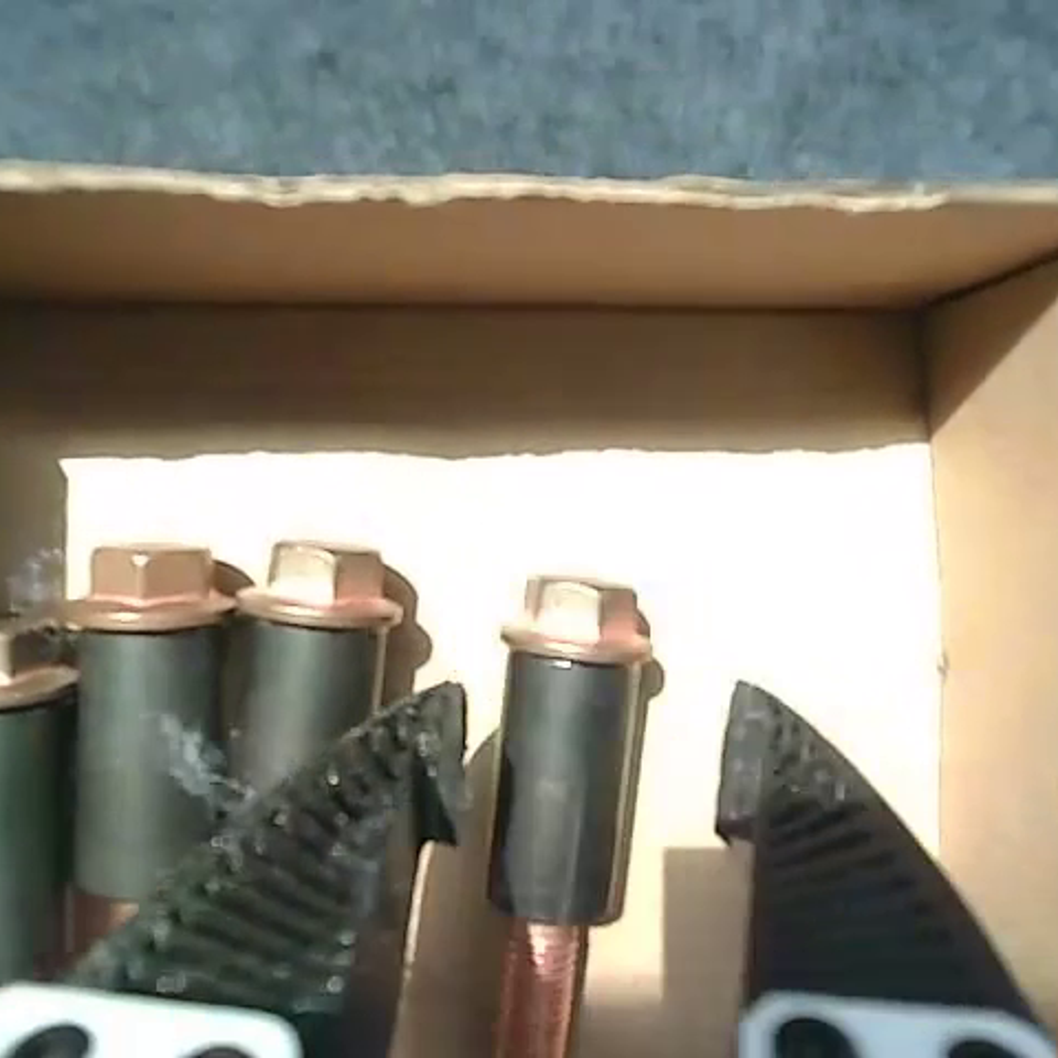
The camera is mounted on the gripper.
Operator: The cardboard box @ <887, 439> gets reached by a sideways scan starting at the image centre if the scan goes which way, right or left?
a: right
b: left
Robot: a
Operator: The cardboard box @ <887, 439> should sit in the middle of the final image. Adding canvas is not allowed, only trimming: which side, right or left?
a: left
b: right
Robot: a
